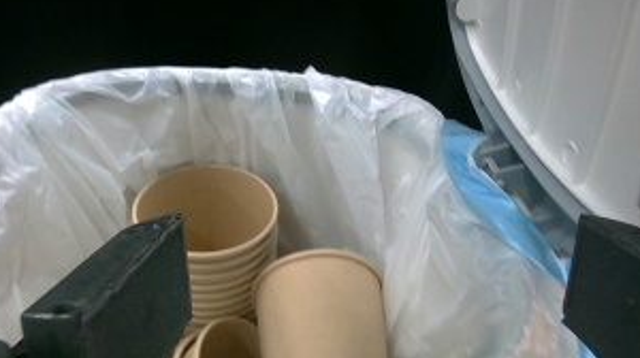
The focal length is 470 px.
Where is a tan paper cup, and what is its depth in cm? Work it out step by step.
Pixel: (318, 297)
Endpoints: (261, 337), (384, 323)
Size in pixels = sqrt((384 - 261)**2 + (337 - 323)**2) = 124 px
Physical size ~ 6.0 cm
Depth = focal length * physical size / size in pixels = 470 * 6.0 / 124 = 22.7 cm
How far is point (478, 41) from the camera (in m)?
0.213
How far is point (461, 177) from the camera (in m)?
0.181
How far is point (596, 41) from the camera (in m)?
0.130
